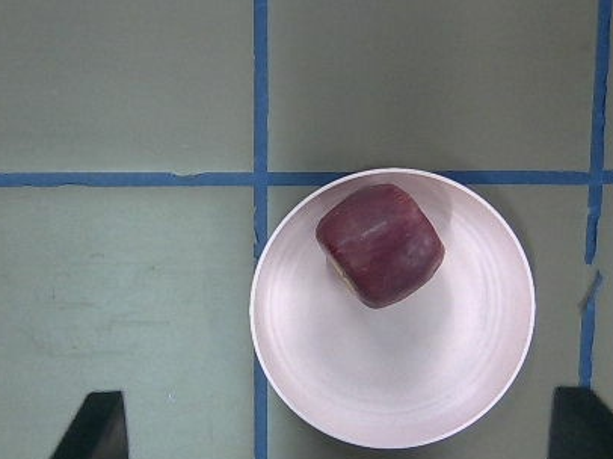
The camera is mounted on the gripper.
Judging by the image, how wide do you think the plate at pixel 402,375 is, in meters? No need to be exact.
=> 0.20 m.
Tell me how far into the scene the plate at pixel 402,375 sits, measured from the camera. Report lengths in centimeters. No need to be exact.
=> 52 cm.
